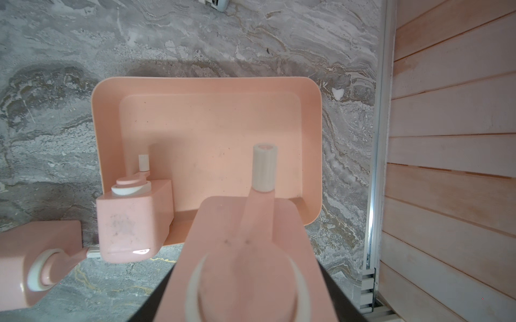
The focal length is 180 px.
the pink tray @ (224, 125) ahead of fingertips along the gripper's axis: 18.9 cm
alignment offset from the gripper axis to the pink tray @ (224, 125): 3.6 cm left / 1.2 cm up
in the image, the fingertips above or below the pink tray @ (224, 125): below
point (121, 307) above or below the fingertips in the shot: below
